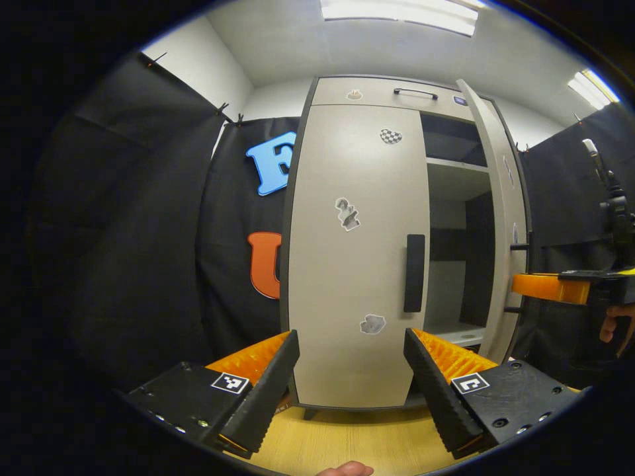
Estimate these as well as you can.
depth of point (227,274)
The camera is 32.4 inches from point (227,274).
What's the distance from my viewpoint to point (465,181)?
Depth: 16.0 inches.
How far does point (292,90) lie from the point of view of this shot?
It's roughly 42.1 inches from the lens.
